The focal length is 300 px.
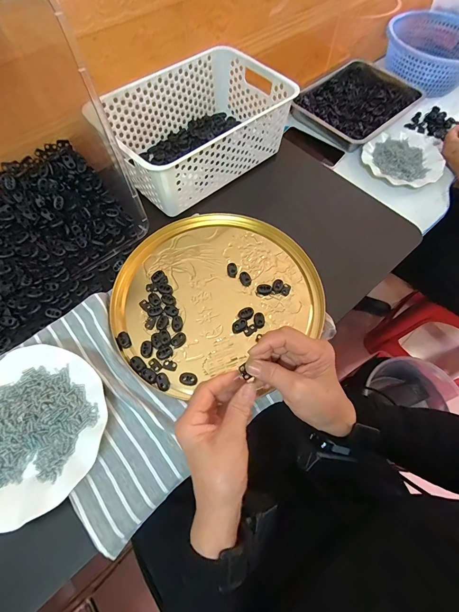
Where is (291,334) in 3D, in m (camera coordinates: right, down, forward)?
(0.061, 0.028, 0.299)

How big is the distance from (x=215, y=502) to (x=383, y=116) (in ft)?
3.080

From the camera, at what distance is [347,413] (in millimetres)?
302

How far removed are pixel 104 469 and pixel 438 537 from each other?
1.179ft

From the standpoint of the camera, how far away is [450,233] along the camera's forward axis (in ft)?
2.279

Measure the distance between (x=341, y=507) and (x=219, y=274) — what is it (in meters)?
0.330

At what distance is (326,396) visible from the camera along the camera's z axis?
29.0 cm

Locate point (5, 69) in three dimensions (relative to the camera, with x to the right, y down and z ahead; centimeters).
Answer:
(-29.0, -30.7, 39.3)

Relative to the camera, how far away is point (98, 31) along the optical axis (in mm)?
426

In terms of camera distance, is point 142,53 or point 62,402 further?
point 142,53

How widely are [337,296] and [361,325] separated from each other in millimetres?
619

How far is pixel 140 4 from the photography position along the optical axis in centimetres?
44.7

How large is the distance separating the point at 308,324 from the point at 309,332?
1.2cm

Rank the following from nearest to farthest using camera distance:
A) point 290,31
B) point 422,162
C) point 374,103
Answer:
point 422,162 < point 374,103 < point 290,31

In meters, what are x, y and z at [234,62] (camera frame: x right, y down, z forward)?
(0.008, -0.459, 0.570)

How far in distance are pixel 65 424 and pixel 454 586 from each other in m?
0.430

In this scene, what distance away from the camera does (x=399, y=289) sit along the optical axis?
1264 millimetres

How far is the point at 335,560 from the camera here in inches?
12.39

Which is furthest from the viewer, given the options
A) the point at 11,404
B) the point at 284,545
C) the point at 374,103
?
the point at 374,103

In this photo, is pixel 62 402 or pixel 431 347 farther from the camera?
pixel 431 347

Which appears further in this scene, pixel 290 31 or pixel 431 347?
pixel 431 347

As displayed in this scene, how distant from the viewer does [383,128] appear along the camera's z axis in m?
0.764

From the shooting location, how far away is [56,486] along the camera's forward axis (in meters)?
0.324
